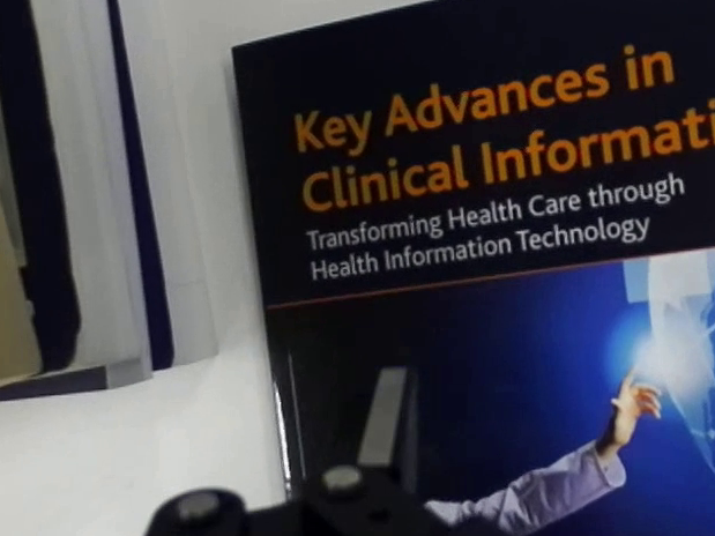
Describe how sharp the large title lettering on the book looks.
The title lettering is slightly soft but still easy to read.
How far does point (x=138, y=327) lie from the point of view of this shot in inches? Format: JSON
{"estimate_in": 8.6}
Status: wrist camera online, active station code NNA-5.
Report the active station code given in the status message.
The active station code is NNA-5.
Would you say the dark paperback at pixel (x=543, y=161) sits under 10 in away from the camera? Format: JSON
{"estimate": true}
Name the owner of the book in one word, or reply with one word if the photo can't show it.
Unknown
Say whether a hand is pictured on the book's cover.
Yes, a hand is pictured on the cover.
